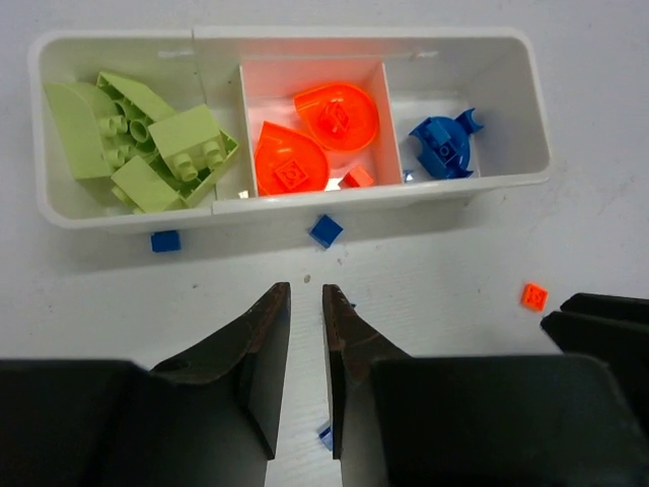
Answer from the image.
Q1. Is the blue lego located at (326, 232) under 3 cm wide?
[a] Yes [b] No
A1. a

Q2. Given that the small orange brick located at (534, 296) won't move, must the blue lego located at (326, 232) go left or right to reach it?
[a] right [b] left
A2. a

